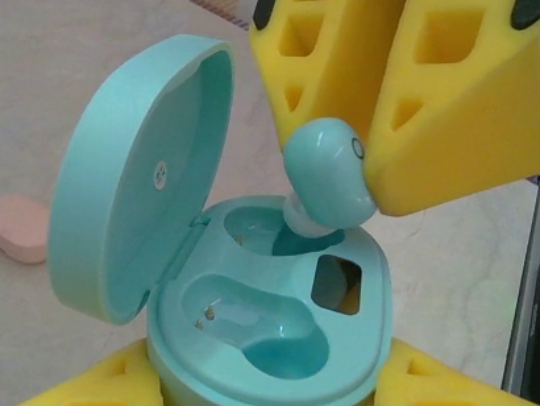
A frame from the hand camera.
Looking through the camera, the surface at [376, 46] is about 11.3 centimeters away.
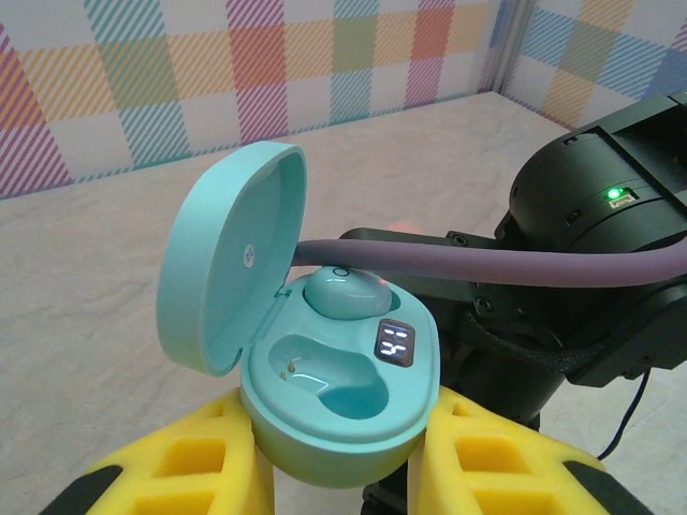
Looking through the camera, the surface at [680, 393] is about 39.6 centimeters away.
